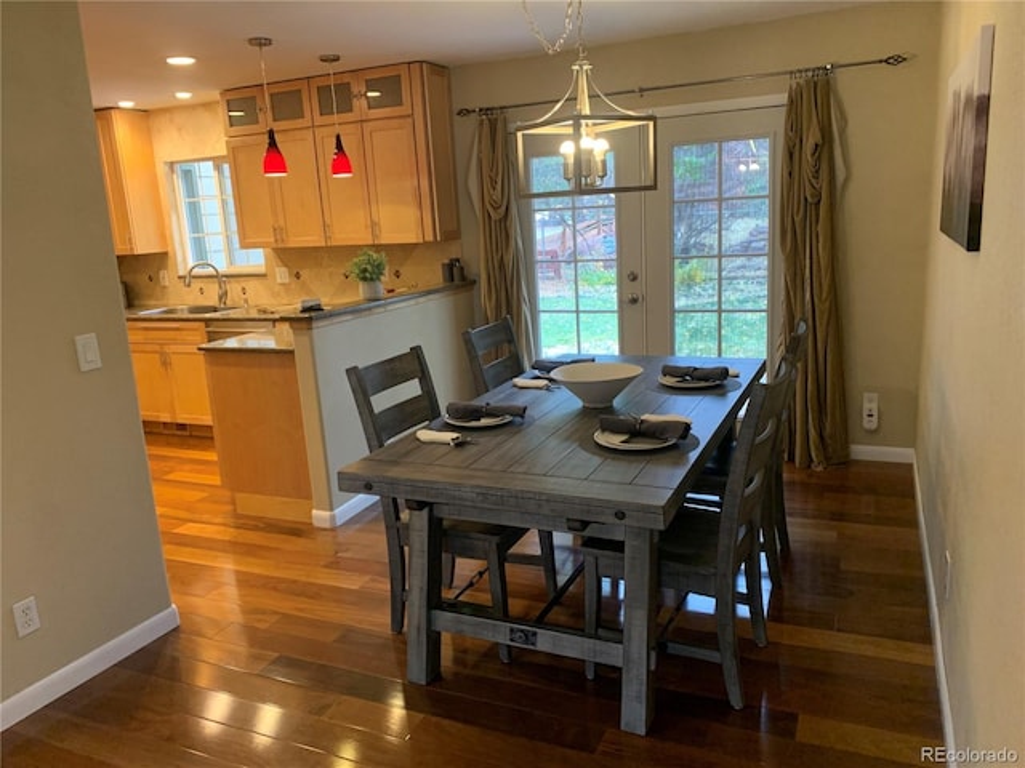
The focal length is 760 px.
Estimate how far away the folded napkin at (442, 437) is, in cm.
251.6
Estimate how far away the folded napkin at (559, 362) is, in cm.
341.1
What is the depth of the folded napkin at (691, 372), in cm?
303.1
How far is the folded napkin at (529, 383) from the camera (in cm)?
318.8
